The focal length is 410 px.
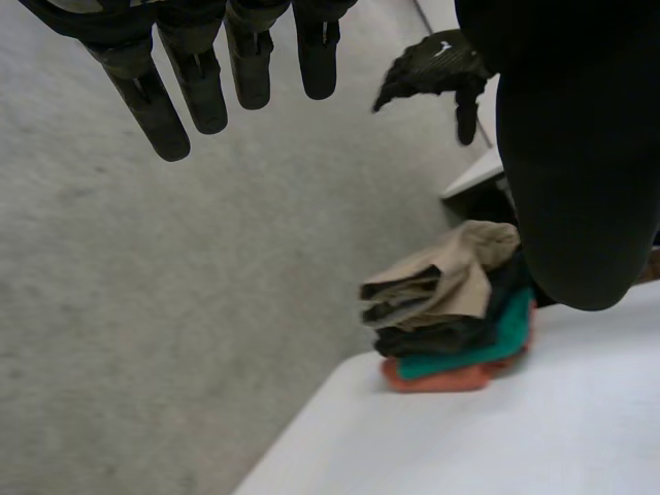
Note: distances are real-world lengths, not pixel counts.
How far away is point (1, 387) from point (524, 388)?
676 mm

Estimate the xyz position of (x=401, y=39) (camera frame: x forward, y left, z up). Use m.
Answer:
(2.054, -0.360, 1.079)

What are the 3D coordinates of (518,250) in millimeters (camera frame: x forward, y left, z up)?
(630, -292, 1)

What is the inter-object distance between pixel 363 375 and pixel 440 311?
327 mm

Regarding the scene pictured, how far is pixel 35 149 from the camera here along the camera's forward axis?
64.3 centimetres

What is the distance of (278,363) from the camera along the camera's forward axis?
84.3 cm

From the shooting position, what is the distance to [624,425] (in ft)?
1.30

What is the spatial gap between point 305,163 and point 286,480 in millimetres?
791

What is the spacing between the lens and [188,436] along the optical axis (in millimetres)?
662

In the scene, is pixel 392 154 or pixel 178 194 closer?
pixel 178 194

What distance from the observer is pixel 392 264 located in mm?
1285

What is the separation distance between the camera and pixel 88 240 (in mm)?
653

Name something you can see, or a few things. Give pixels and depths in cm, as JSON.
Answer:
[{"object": "beige garment", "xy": [454, 278], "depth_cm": 55.2}]

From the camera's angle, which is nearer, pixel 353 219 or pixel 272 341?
pixel 272 341

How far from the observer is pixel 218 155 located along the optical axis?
3.011 ft

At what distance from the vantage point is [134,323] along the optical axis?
2.173 feet

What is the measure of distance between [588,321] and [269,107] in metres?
0.90

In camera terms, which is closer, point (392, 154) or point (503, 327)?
point (503, 327)
